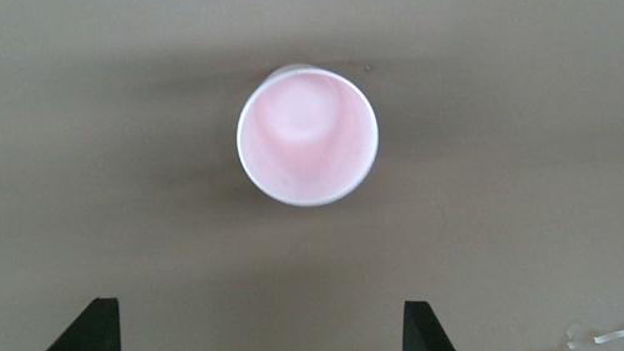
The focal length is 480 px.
Q: Figure out whether the pink cup seen at (305, 136) lies left or right of the hand.
a: right
b: left
A: a
Q: How far should the end effector advance along its axis to be level with the pink cup seen at (305, 136)?
a: 17 cm
b: 11 cm
A: a
